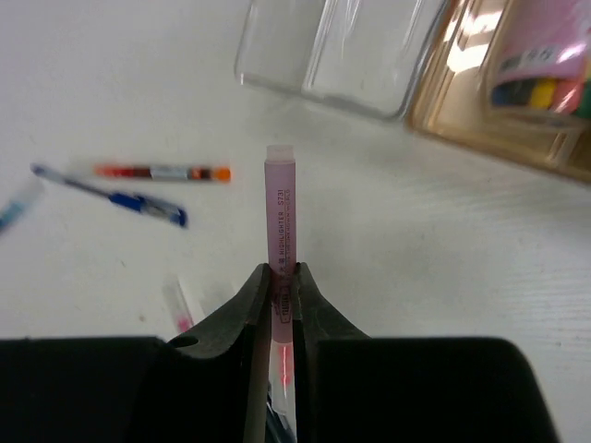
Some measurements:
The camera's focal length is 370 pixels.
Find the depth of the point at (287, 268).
About 13.6 cm.
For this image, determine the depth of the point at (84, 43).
About 25.7 cm.
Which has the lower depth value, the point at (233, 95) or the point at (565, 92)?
The point at (565, 92).
